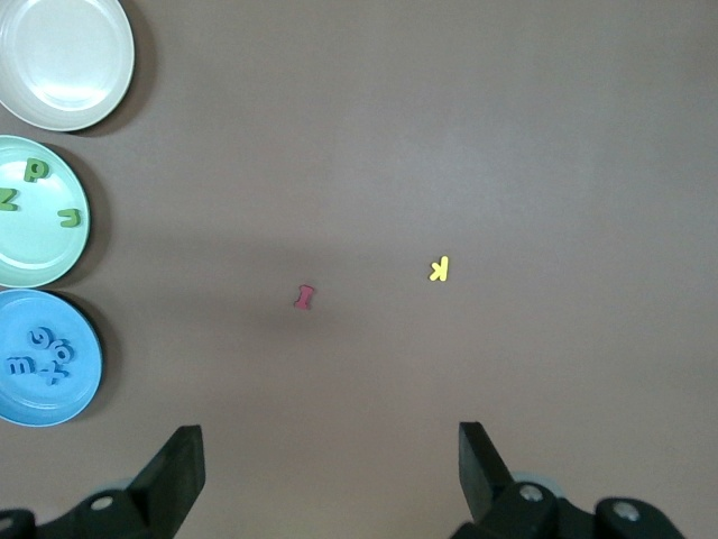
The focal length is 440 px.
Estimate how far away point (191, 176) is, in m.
0.580
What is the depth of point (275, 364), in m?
0.614
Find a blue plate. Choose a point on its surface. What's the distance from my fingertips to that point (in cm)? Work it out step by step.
Where the fingertips would meet: at (332, 429), depth ≈ 16.4 cm
Blue plate: at (51, 354), depth ≈ 60.9 cm
Ahead = object depth - fingertip depth = 60.9 - 16.4 = 44.5 cm
Right of the fingertips ≈ -42.9 cm
Down from the fingertips ≈ 5.8 cm
Total distance = sqrt(ahead^2 + right^2 + down^2) = sqrt(44.5^2 + (-42.9)^2 + 5.8^2) = 62.1 cm
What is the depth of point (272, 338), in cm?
60.9
